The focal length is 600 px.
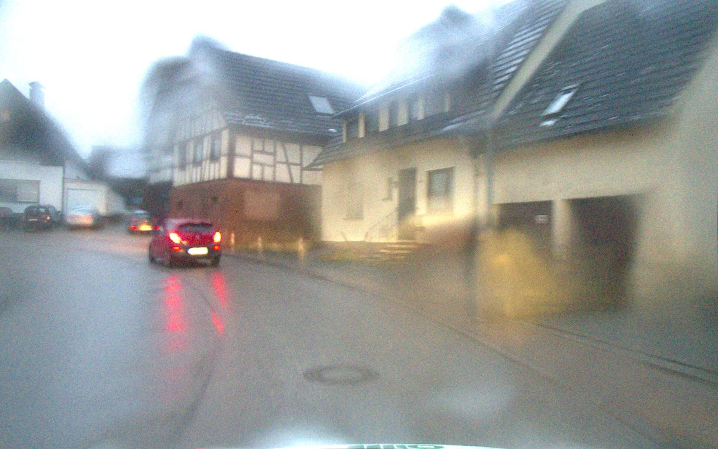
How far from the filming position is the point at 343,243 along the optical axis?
965 inches

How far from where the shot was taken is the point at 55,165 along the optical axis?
42.6 metres

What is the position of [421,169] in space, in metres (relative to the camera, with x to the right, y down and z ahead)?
(1.82, -1.58, 19.49)

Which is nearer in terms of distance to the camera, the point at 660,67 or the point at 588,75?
the point at 660,67

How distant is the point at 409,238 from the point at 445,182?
215 cm

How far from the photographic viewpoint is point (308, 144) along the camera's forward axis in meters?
27.7

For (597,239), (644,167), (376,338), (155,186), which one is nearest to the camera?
(376,338)

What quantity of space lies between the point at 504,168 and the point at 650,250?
15.8ft

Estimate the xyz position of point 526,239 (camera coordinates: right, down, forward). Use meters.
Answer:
(4.15, 0.46, 15.49)

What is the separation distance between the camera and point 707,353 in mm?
6770

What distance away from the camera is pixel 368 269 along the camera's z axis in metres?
17.8

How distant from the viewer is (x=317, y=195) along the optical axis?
27.6 m

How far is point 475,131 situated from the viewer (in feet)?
55.9

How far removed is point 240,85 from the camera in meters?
27.7

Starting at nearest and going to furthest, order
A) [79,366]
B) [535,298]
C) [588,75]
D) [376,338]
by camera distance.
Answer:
[79,366], [376,338], [535,298], [588,75]

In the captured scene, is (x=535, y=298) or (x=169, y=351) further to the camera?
(x=535, y=298)

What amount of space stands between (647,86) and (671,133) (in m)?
1.32

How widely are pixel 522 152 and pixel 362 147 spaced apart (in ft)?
27.0

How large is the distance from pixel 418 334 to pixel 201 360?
2921 mm

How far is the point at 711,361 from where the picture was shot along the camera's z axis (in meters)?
6.28

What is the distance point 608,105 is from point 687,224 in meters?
3.07

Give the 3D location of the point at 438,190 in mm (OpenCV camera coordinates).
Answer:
(2334, -929, 19303)

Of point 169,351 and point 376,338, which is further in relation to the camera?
point 376,338
